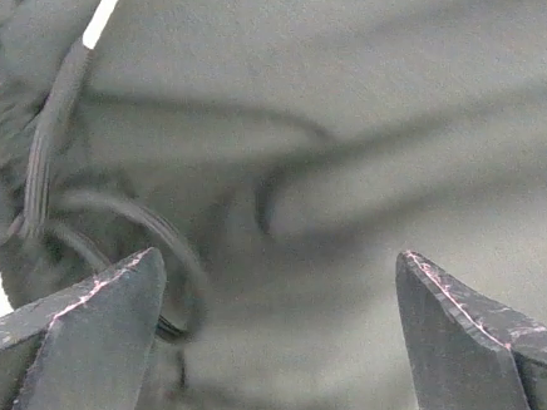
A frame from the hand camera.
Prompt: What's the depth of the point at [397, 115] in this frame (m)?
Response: 0.195

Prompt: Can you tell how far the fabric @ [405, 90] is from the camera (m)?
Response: 0.191

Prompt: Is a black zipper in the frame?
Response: no

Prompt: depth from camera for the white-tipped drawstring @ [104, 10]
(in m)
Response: 0.168

